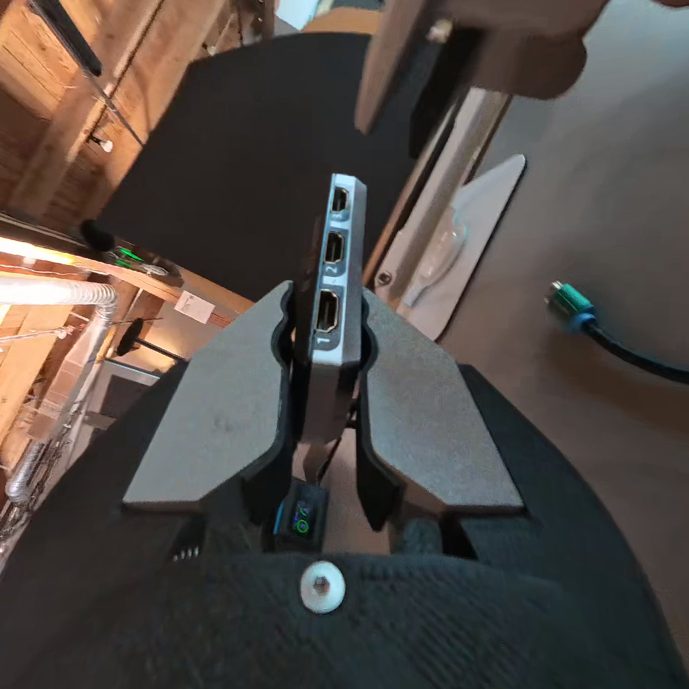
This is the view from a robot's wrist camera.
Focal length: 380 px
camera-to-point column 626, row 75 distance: 11.6 inches.
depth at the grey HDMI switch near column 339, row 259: 4.4 inches.
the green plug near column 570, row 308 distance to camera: 8.7 inches.
